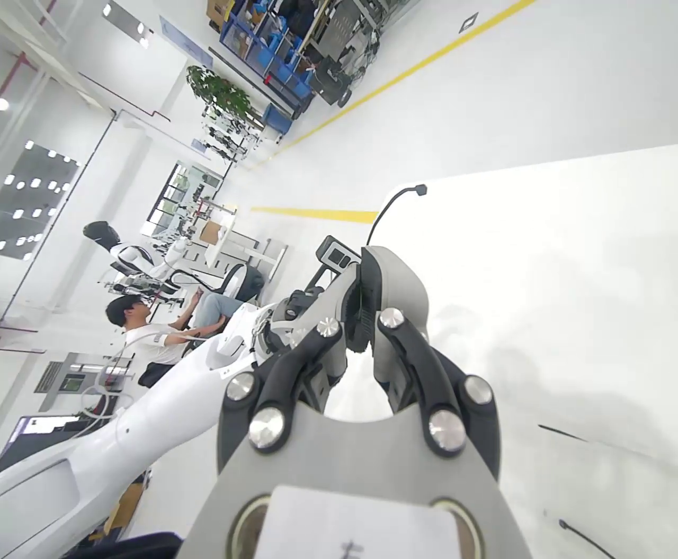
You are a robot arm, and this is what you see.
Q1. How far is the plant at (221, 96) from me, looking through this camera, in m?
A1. Approximately 4.327 m.

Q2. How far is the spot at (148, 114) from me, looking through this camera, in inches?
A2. Maybe 204.3 in.

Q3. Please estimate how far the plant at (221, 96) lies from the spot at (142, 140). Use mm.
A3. Looks like 2443 mm.

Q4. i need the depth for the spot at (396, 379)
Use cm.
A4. It's roughly 8.1 cm from the lens.

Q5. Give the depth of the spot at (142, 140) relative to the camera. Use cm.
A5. About 519.7 cm from the camera.

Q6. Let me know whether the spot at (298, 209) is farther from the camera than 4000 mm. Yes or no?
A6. no

